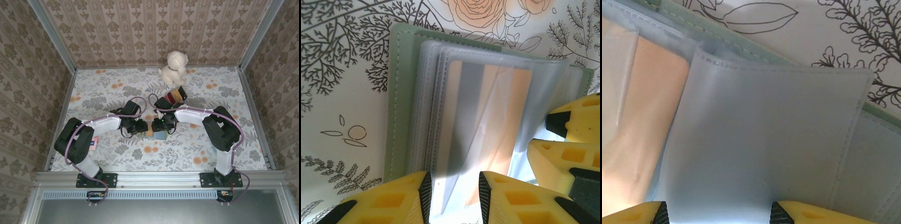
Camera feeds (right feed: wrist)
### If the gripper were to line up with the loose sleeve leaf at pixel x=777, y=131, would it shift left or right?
right

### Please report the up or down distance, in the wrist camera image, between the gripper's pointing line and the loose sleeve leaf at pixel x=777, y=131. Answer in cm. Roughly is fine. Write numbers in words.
up by three centimetres

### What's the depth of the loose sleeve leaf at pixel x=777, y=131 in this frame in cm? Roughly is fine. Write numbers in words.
eight centimetres

